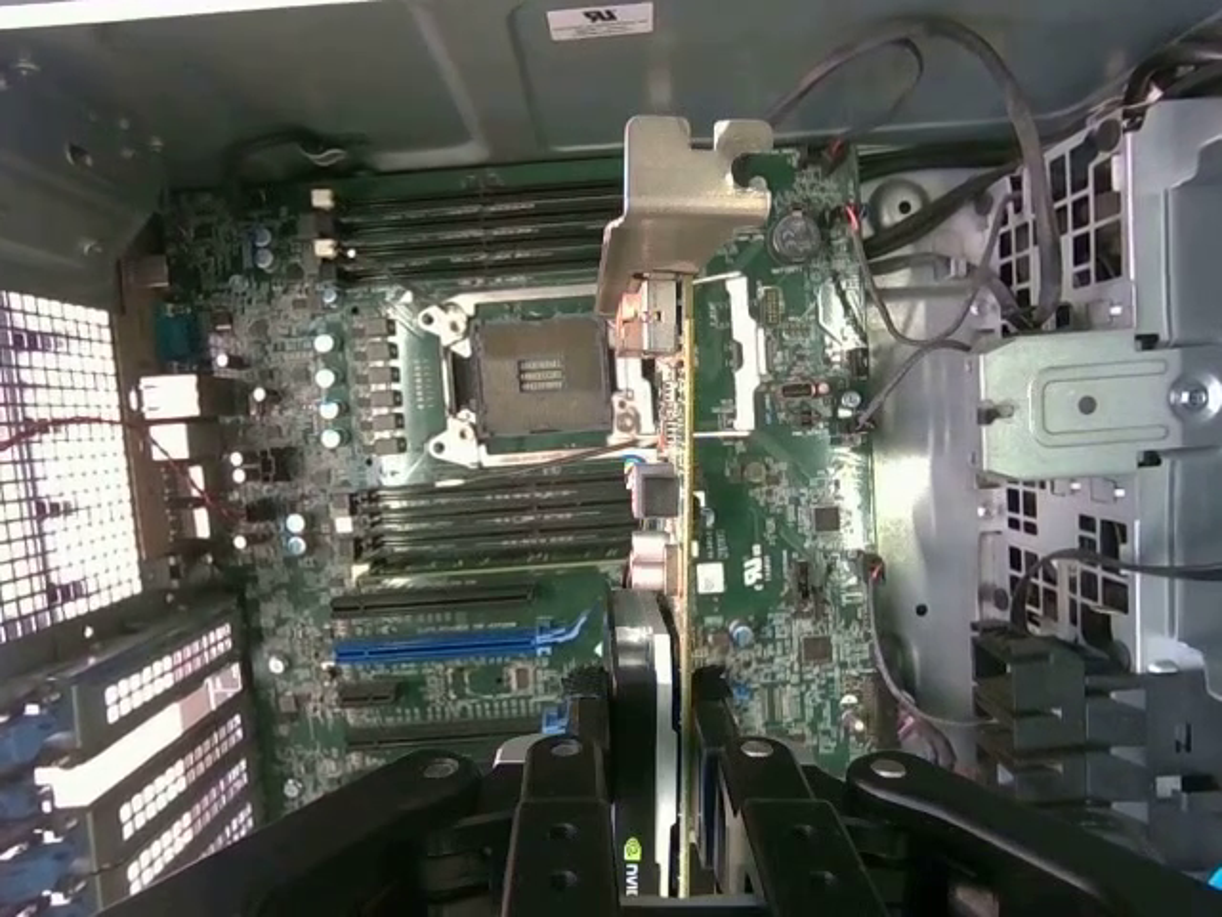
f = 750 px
Question: Depth of the motherboard at pixel column 434, row 421 from the viewer? [mm] Number only.
Answer: 330

Question: Judging by the image, how wide do you think the square processor socket at pixel column 545, row 371 is? [mm] Number only.
Answer: 56

Question: What's the depth to the square processor socket at pixel column 545, row 371? [mm] Number only.
Answer: 327

